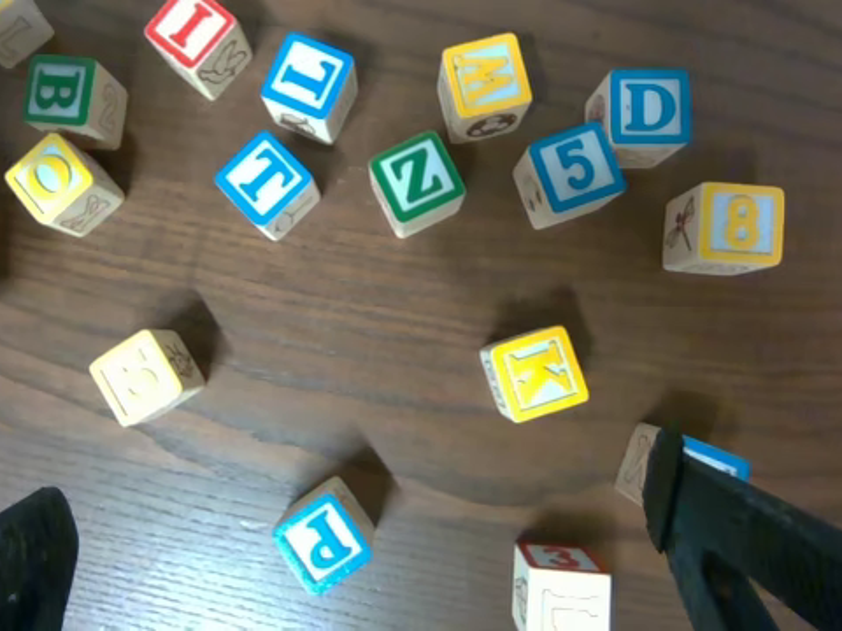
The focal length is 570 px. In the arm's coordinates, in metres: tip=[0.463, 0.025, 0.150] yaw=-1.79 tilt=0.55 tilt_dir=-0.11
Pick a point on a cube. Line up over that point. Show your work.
Cube: pixel (569, 177)
Where the gripper would land: (371, 434)
Gap right in the picture ≈ 0.078 m
Gap up in the picture ≈ 0.101 m
Picture right, in the arm's axes = (cos(yaw), sin(yaw)) = (cos(-1.79), sin(-1.79)) = (-0.217, -0.976)
Picture up, in the arm's axes = (-sin(yaw), cos(yaw)) = (0.976, -0.217)
Move = gap right × picture right + gap up × picture up = 0.078 × (-0.217, -0.976) + 0.101 × (0.976, -0.217) = (0.082, -0.098) m
Target = tip + move = (0.463, 0.025) + (0.082, -0.098) = (0.545, -0.073) m
Length of the move = √(0.082² + (-0.098)²) = 0.128 m
Lined up already (within 0.02 m)? 0.128 ≥ 0.02, so no
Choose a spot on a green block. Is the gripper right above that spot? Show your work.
Green block: pixel (62, 76)
Where the gripper would land: (371, 434)
Gap right in the picture ≈ -0.130 m
Gap up in the picture ≈ 0.151 m
Picture right, in the arm's axes = (cos(yaw), sin(yaw)) = (cos(-1.79), sin(-1.79)) = (-0.217, -0.976)
Picture up, in the arm's axes = (-sin(yaw), cos(yaw)) = (0.976, -0.217)
Move = gap right × picture right + gap up × picture up = -0.130 × (-0.217, -0.976) + 0.151 × (0.976, -0.217) = (0.176, 0.094) m
Target = tip + move = (0.463, 0.025) + (0.176, 0.094) = (0.639, 0.119) m
Length of the move = √(0.176² + 0.094²) = 0.200 m
Lined up (within 0.02 m)? 0.200 ≥ 0.02, so no
